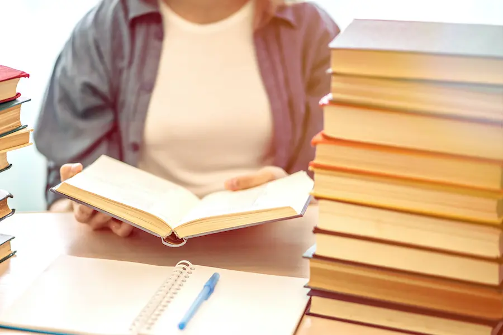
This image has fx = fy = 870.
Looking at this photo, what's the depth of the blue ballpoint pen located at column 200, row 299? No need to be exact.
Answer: about 90 cm
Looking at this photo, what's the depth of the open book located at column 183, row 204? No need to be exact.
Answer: about 107 cm
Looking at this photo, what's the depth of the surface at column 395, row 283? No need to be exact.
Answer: about 85 cm
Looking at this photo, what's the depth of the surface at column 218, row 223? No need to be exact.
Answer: about 97 cm
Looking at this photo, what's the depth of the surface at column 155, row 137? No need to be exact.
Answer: about 140 cm
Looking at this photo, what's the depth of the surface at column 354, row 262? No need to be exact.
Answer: about 86 cm
